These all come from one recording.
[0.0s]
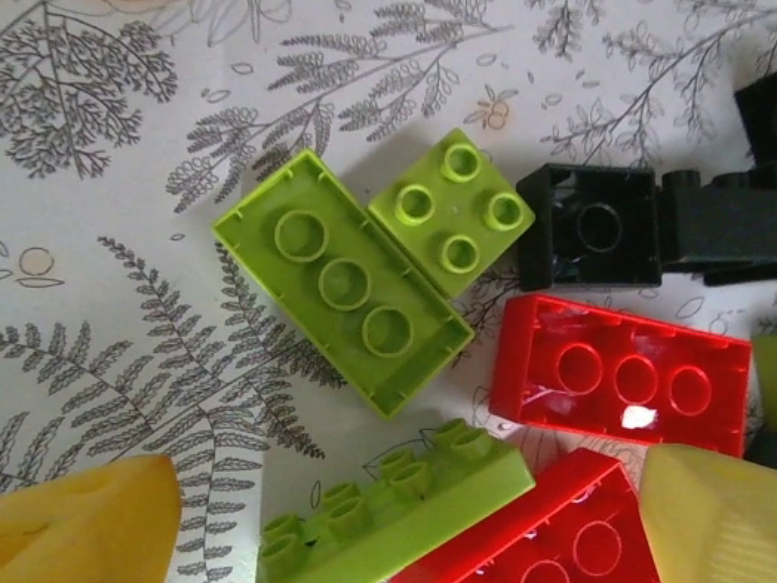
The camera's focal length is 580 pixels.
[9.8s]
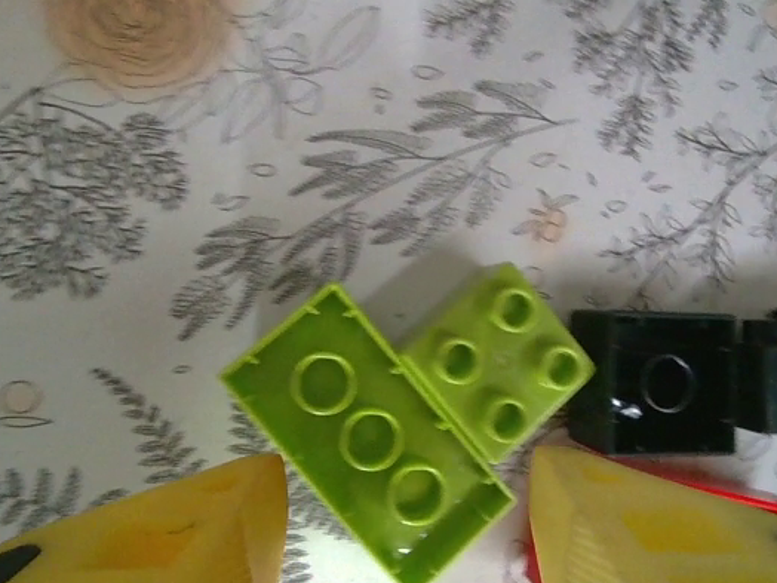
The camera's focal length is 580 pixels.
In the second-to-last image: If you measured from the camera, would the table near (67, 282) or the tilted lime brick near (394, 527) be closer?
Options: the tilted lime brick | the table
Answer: the tilted lime brick
